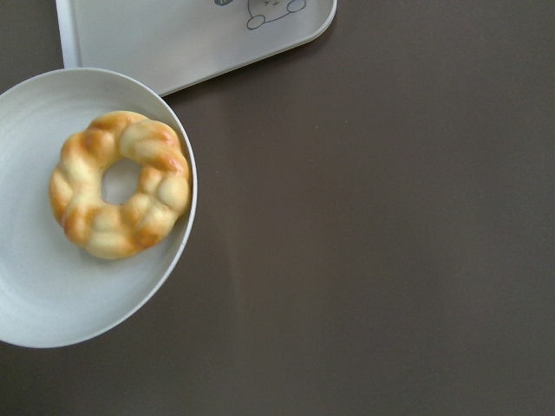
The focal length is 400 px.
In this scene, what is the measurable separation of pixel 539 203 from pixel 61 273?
0.34 meters

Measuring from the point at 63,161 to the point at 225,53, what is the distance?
7.61 inches

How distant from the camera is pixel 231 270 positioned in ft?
1.23

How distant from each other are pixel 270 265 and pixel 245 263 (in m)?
0.02

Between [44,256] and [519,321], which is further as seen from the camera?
[519,321]

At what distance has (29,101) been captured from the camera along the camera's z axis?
0.28 metres

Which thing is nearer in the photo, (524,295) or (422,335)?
(524,295)

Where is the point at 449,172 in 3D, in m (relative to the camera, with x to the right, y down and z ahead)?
(0.134, -0.027, 0.314)

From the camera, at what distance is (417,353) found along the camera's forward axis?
315mm

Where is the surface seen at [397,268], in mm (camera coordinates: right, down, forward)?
(96, 50, 325)

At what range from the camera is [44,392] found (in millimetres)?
446

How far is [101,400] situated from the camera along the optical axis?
420 millimetres

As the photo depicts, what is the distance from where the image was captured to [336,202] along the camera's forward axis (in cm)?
34.5

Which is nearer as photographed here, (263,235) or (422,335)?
(422,335)

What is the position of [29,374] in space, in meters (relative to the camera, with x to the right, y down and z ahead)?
(-0.285, 0.192, 0.455)

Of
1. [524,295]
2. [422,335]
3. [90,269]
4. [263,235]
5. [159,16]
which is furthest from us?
[159,16]

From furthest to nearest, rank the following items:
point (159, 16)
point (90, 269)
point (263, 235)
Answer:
point (159, 16), point (263, 235), point (90, 269)

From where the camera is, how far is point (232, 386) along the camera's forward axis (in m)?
0.37

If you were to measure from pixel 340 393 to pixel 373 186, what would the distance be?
0.17 meters

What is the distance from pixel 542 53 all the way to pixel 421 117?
0.10 meters

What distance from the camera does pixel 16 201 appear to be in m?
0.28

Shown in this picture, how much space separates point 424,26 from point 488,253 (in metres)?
0.19

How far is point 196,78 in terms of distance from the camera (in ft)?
1.28
